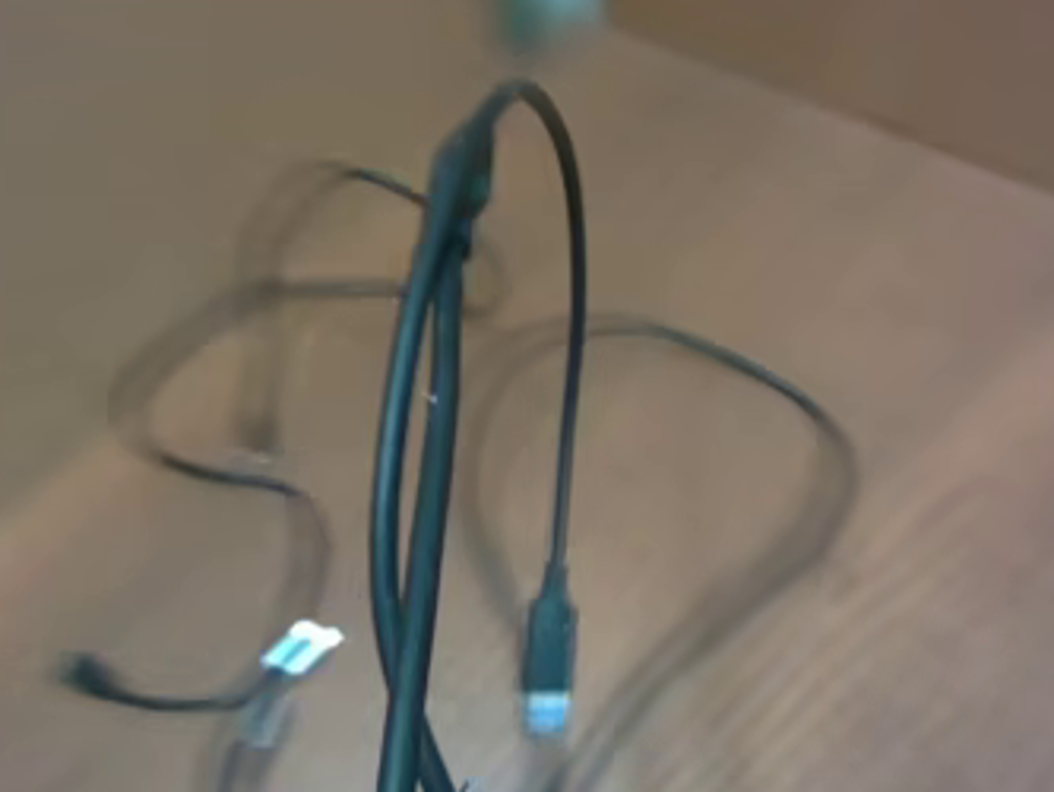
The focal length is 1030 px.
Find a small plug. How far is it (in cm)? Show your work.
Location: (549, 625)
Edge pixels: (549, 568), (549, 736)
Size in the image = 736 - 568 = 168 px
True size ≈ 8.0 cm
Depth = focal length × true size / size in the image = 1030 × 8.0 / 168 = 49.0 cm
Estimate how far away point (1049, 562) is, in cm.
43.7
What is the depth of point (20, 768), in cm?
50.0
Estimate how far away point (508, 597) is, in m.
0.488
